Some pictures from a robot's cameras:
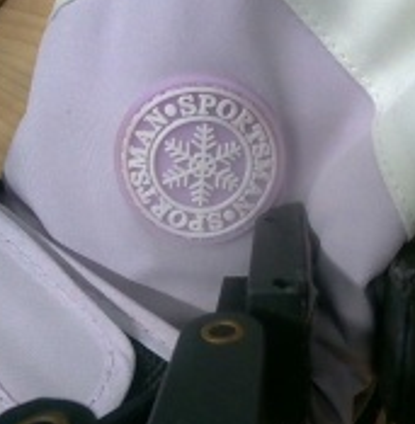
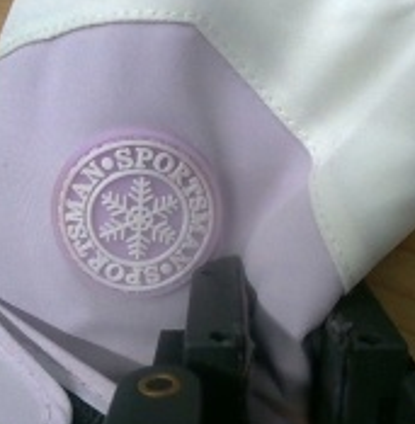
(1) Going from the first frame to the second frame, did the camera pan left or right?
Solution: Right
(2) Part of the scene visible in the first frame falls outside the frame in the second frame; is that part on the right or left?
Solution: Left
